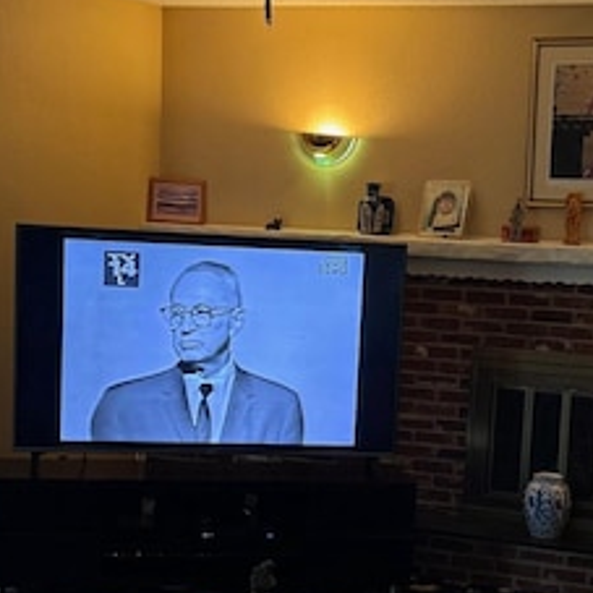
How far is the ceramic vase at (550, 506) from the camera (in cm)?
605.1
